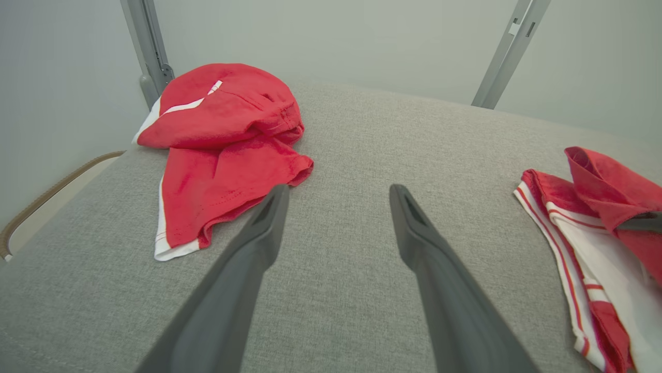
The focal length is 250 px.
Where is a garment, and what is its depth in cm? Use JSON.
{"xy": [224, 118], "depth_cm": 25.7}
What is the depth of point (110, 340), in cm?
14.9
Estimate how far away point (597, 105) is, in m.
0.706
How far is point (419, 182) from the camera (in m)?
0.262
